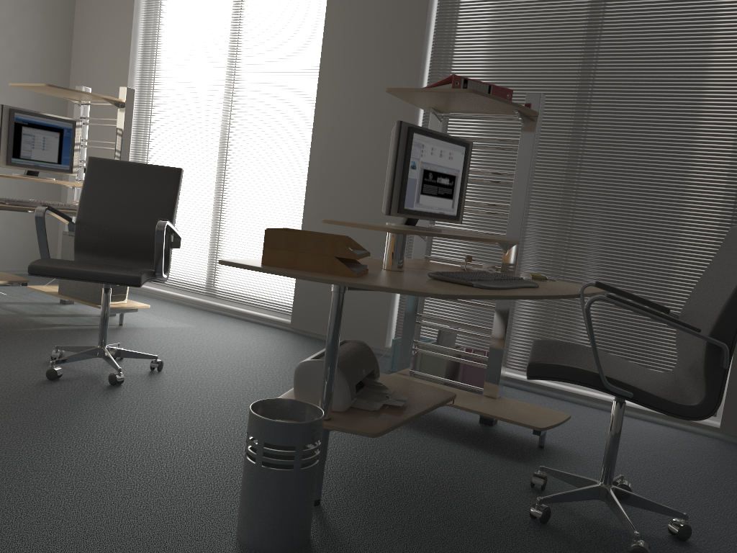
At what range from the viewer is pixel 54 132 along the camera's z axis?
413 cm

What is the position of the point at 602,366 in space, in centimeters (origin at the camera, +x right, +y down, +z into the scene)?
(76, 29, 206)

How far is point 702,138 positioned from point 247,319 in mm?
3248

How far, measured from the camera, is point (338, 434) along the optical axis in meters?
2.68

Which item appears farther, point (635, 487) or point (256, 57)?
point (256, 57)

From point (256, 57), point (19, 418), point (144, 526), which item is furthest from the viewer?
point (256, 57)

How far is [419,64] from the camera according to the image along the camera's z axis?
412 cm

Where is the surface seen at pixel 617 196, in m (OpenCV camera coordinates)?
(1.41, -0.45, 3.60)

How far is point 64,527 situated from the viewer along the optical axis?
1719 mm

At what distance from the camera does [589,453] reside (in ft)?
9.30

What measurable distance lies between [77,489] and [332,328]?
914 millimetres

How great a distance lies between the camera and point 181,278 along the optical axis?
217 inches

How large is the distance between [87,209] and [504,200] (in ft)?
7.79

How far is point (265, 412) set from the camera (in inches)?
72.8

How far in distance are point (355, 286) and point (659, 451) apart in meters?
1.96

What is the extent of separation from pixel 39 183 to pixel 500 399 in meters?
4.78

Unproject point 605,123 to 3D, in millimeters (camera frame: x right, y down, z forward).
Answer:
(1346, -868, 3623)

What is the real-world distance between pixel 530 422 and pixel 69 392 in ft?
6.58

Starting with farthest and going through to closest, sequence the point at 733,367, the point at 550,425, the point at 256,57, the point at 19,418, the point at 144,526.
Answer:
the point at 256,57 → the point at 733,367 → the point at 550,425 → the point at 19,418 → the point at 144,526

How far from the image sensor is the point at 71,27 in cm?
583

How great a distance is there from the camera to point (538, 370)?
1.98m

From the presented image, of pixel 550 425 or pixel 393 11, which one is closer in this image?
pixel 550 425

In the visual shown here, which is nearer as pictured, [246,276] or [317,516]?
[317,516]
